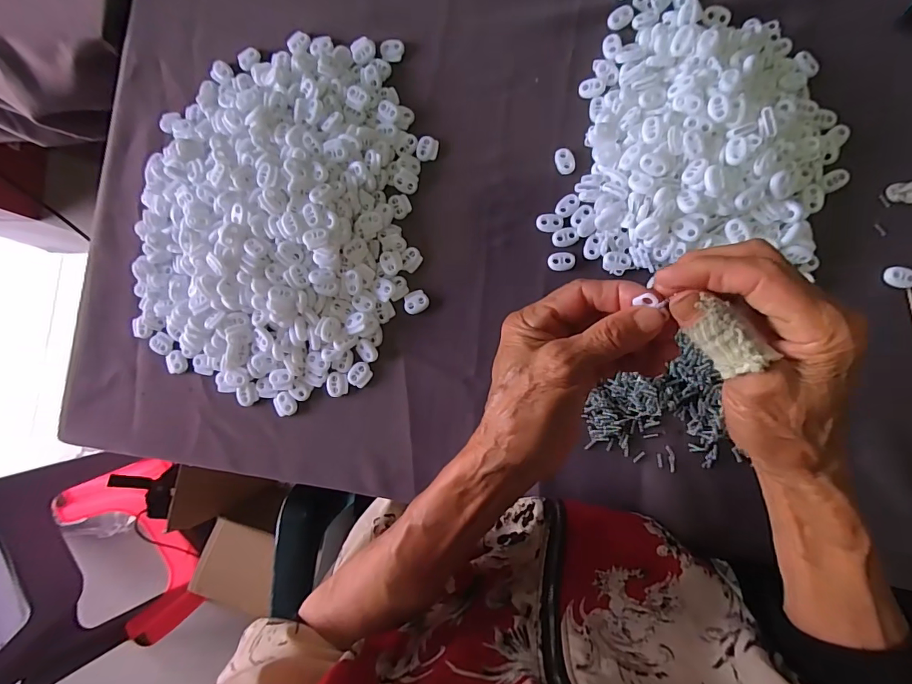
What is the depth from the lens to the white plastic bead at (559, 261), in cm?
38.1
